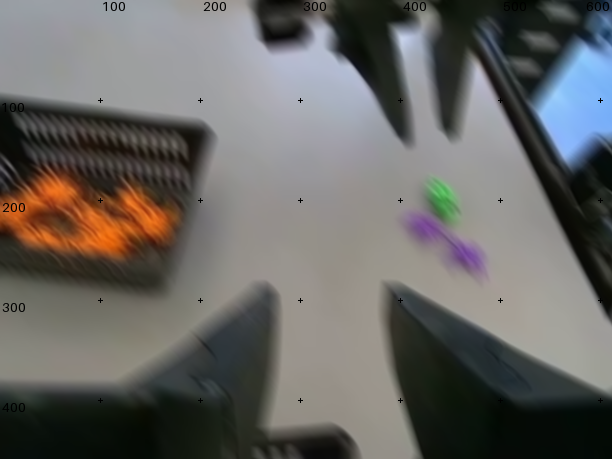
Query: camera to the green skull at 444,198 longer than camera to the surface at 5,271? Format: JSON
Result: {"value": true}
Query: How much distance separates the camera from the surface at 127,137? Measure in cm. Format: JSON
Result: {"value_cm": 26.7}
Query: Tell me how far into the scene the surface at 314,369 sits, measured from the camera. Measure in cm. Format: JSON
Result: {"value_cm": 23.1}
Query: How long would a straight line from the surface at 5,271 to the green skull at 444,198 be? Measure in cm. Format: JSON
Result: {"value_cm": 29.6}
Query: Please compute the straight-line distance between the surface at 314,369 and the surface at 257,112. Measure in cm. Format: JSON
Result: {"value_cm": 23.0}
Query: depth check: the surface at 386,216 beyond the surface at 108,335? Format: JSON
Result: {"value": true}
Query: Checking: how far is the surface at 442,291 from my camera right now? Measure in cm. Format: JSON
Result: {"value_cm": 27.5}
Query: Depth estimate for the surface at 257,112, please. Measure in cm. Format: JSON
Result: {"value_cm": 36.4}
